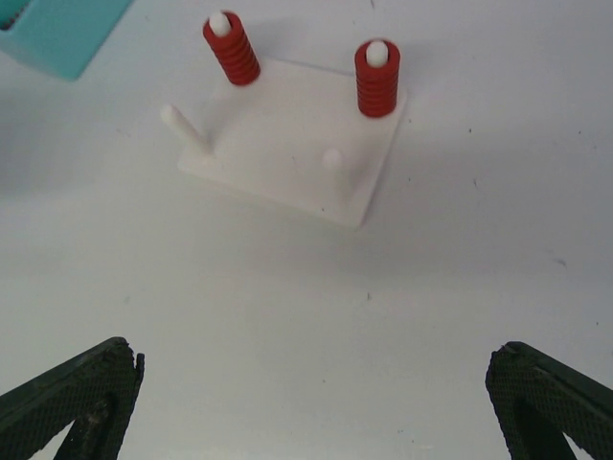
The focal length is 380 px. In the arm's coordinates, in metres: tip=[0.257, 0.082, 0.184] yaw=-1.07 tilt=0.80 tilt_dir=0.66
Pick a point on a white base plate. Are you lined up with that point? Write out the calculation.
White base plate: at (271, 128)
Going straight down, the gripper lands at: (352, 360)
Error right in the picture: about -0.058 m
Error up in the picture: about 0.184 m
Picture right, in the arm's axes = (cos(yaw), sin(yaw)) = (cos(-1.07), sin(-1.07)) = (0.480, -0.877)
Picture up, in the arm's axes = (-sin(yaw), cos(yaw)) = (0.877, 0.480)
Move = error right * picture right + error up * picture up = -0.058 * (0.480, -0.877) + 0.184 * (0.877, 0.480) = (0.134, 0.139) m
Goal = tip + move = (0.257, 0.082) + (0.134, 0.139) = (0.391, 0.221) m
Length of the move = sqrt(0.134^2 + 0.139^2) = 0.193 m
Lined up (within 0.02 m)? 0.193 >= 0.02, so no
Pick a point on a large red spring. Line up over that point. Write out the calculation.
Large red spring: at (233, 50)
Going straight down, the gripper lands at: (352, 360)
Error right in the picture: about -0.078 m
Error up in the picture: about 0.232 m
Picture right, in the arm's axes = (cos(yaw), sin(yaw)) = (cos(-1.07), sin(-1.07)) = (0.480, -0.877)
Picture up, in the arm's axes = (-sin(yaw), cos(yaw)) = (0.877, 0.480)
Move = error right * picture right + error up * picture up = -0.078 * (0.480, -0.877) + 0.232 * (0.877, 0.480) = (0.166, 0.180) m
Goal = tip + move = (0.257, 0.082) + (0.166, 0.180) = (0.423, 0.262) m
Length of the move = sqrt(0.166^2 + 0.180^2) = 0.245 m
Lined up before moving (within 0.02 m)? 0.245 >= 0.02, so no
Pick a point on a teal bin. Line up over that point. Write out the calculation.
Teal bin: at (54, 35)
Going straight down, the gripper lands at: (352, 360)
Error right in the picture: about -0.257 m
Error up in the picture: about 0.286 m
Picture right, in the arm's axes = (cos(yaw), sin(yaw)) = (cos(-1.07), sin(-1.07)) = (0.480, -0.877)
Picture up, in the arm's axes = (-sin(yaw), cos(yaw)) = (0.877, 0.480)
Move = error right * picture right + error up * picture up = -0.257 * (0.480, -0.877) + 0.286 * (0.877, 0.480) = (0.127, 0.363) m
Goal = tip + move = (0.257, 0.082) + (0.127, 0.363) = (0.384, 0.445) m
Length of the move = sqrt(0.127^2 + 0.363^2) = 0.385 m
Lined up before moving (within 0.02 m)? 0.385 >= 0.02, so no
